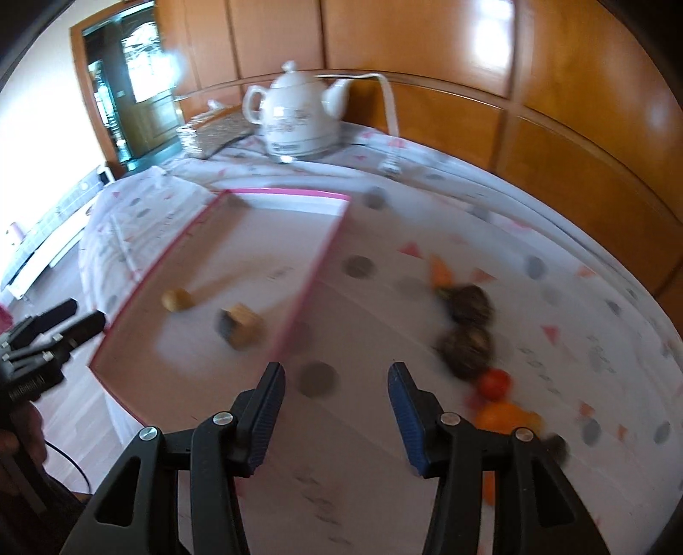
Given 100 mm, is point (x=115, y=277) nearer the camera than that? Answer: No.
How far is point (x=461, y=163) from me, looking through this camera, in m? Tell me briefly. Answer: Measured from the camera, point (x=461, y=163) is 0.360 m away.
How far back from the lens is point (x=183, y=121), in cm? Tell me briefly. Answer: Point (x=183, y=121) is at a depth of 106.8 cm.
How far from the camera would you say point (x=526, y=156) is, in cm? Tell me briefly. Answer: Along the camera's viewing axis, point (x=526, y=156) is 28.6 cm out.
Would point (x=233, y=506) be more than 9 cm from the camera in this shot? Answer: No.
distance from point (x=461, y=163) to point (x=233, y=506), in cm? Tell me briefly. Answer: Between point (x=461, y=163) and point (x=233, y=506), the distance is 47.8 cm.
